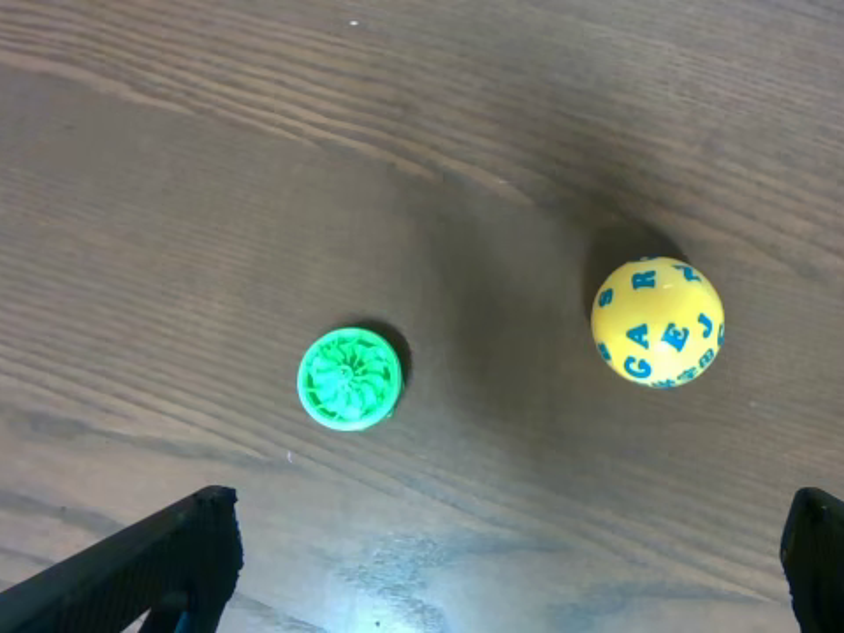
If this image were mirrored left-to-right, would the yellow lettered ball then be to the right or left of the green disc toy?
Left
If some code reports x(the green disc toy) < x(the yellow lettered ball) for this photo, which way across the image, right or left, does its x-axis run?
Right
